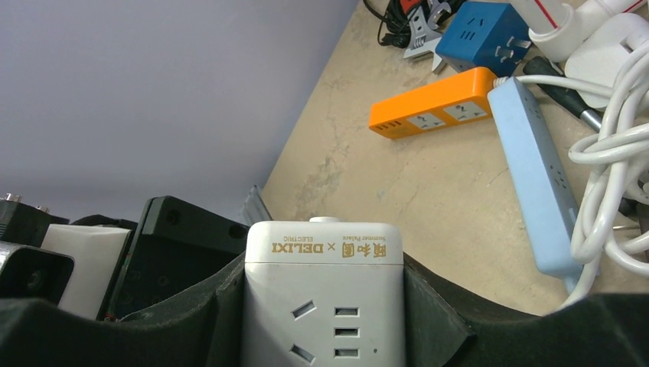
Would a ruler show the orange block at pixel <447, 103> as wider than 0.09 m? Yes or no? -> no
Camera distance of the white DELIXI cube socket at pixel <323, 298>? Answer in a sentence. -> From the look of it, the white DELIXI cube socket at pixel <323, 298> is 0.099 m from the camera.
Estimate how far from the lens the orange block at pixel <447, 103> is. Answer in a sentence. -> Measured from the camera, the orange block at pixel <447, 103> is 0.337 m away.
